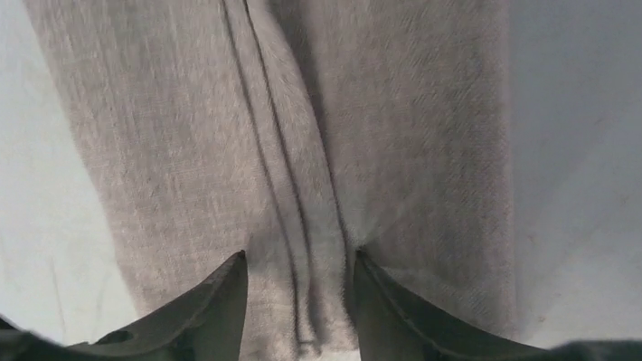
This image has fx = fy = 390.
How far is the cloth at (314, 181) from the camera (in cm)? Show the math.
Actual span ≈ 14.6 cm
Edges: (96, 188), (509, 175)
Apparent span = √((509 − 96)² + (188 − 175)²) = 413 px
Depth = focal length × actual span ÷ apparent span = 390 × 14.6 ÷ 413 = 13.8 cm
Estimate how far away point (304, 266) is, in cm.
14.7
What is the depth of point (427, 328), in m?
0.08
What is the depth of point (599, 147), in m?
0.12
